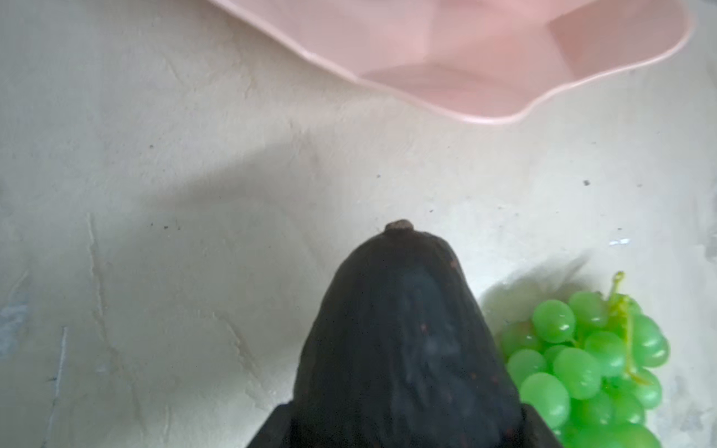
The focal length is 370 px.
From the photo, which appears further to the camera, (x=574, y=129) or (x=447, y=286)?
(x=574, y=129)

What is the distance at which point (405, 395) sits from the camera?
0.076 m

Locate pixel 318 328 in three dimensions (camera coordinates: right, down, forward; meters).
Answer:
(-0.009, 0.023, 0.092)

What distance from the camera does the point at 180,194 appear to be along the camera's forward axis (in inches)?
6.30

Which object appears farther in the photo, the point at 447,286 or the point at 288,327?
the point at 288,327

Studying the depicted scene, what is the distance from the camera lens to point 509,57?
0.494 ft

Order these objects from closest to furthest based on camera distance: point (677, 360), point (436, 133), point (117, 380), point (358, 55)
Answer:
point (358, 55) < point (117, 380) < point (436, 133) < point (677, 360)

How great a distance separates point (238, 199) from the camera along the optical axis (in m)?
0.164

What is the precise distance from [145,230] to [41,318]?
44 mm

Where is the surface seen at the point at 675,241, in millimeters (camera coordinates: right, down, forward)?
(199, 10, 211)

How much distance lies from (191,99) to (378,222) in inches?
3.62

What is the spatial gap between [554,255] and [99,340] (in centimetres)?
20.9

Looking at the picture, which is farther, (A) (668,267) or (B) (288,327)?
(A) (668,267)

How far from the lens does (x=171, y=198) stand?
159 millimetres

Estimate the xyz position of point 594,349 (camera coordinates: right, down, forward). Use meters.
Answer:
(0.104, 0.052, 0.154)

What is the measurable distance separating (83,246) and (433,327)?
13.9 cm

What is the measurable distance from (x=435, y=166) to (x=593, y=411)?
11.9cm

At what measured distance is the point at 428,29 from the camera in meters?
0.166

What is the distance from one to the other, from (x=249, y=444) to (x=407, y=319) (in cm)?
4.1

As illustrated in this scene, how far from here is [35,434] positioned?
149 mm

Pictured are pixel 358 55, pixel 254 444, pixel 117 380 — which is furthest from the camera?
pixel 117 380

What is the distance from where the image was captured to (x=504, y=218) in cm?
18.8

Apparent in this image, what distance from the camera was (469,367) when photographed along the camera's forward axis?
0.080 m
